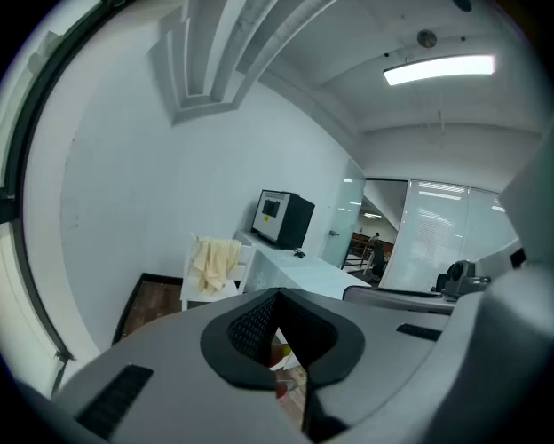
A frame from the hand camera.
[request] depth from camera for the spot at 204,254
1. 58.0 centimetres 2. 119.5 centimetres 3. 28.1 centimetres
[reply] 1.
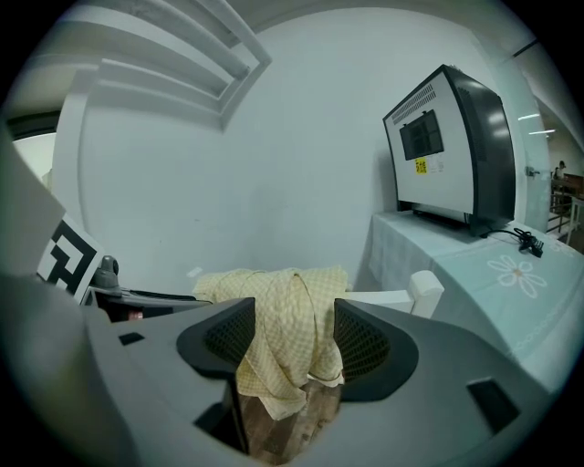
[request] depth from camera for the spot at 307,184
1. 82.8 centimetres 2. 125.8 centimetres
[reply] 1.
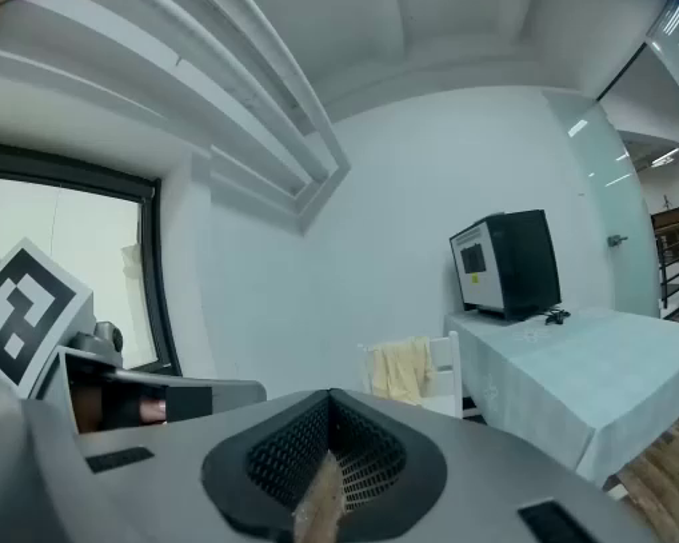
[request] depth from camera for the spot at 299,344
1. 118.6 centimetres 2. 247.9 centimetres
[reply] 1.
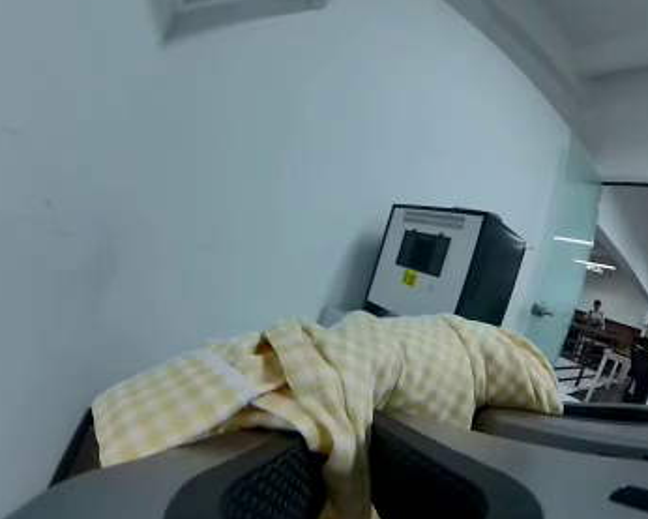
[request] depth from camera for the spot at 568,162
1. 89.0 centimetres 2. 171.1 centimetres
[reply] 2.
